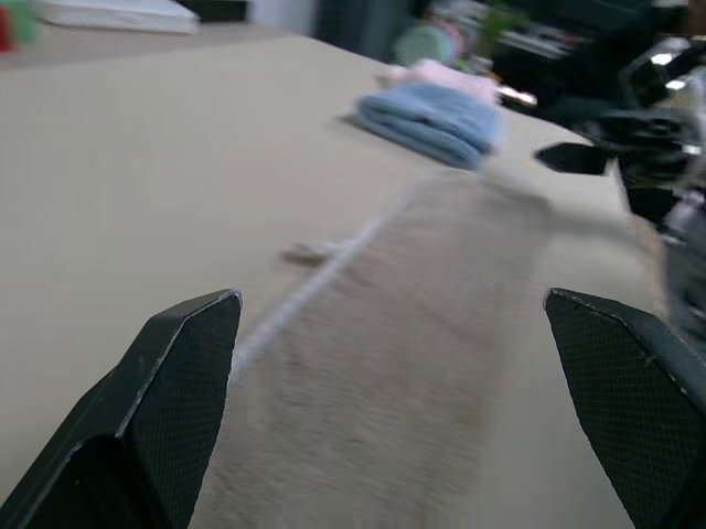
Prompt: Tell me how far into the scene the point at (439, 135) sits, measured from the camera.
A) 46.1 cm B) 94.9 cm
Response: A

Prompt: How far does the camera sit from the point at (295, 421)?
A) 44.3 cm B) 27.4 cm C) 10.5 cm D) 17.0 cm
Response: D

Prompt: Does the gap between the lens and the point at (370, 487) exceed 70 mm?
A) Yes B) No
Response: A

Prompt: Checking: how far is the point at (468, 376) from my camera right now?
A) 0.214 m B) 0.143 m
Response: A

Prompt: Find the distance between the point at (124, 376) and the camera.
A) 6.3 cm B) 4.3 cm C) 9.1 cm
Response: A

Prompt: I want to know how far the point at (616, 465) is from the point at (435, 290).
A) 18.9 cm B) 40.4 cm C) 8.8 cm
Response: A

